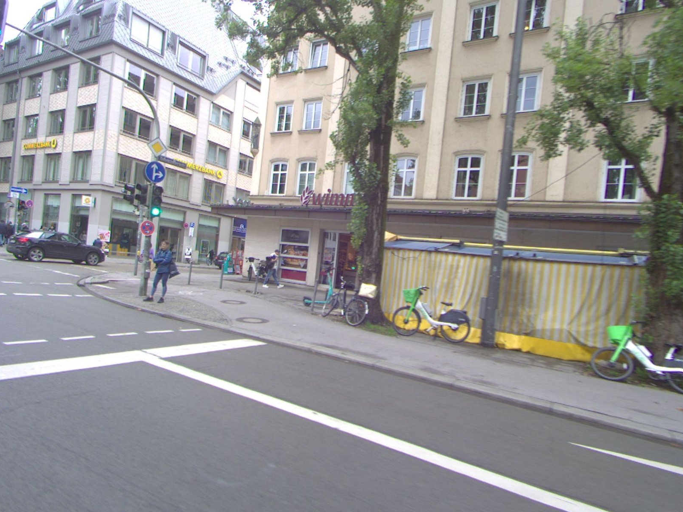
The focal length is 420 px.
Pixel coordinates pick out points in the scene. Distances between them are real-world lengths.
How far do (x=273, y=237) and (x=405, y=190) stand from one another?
7.20 m

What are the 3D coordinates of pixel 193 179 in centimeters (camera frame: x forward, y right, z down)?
(3675, -1293, -641)

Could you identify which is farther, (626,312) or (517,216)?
(517,216)

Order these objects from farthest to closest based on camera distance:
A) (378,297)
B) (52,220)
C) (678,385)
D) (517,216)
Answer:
(52,220), (517,216), (378,297), (678,385)

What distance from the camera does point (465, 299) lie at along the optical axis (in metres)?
10.1

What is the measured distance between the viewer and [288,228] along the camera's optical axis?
2111 centimetres

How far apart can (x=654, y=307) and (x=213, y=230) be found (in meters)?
37.0

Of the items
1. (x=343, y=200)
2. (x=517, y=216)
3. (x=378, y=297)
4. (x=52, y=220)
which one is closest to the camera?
(x=378, y=297)

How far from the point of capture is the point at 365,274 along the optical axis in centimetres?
1095

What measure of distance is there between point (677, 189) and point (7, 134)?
163 feet

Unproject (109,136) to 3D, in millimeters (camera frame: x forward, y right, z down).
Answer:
(30259, -16669, -8278)

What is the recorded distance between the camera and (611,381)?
290 inches

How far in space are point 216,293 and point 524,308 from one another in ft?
32.2

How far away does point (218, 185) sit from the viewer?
39557mm

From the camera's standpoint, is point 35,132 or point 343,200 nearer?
point 343,200

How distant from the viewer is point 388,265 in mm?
11567

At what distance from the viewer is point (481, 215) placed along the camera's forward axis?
15028mm

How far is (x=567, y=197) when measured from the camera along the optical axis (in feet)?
49.3

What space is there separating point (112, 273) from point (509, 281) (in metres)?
17.3

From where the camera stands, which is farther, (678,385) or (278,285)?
(278,285)

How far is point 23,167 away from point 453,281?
1617 inches

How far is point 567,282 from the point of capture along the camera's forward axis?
9168 mm

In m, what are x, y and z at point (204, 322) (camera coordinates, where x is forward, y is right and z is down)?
(9.19, -3.01, 1.41)
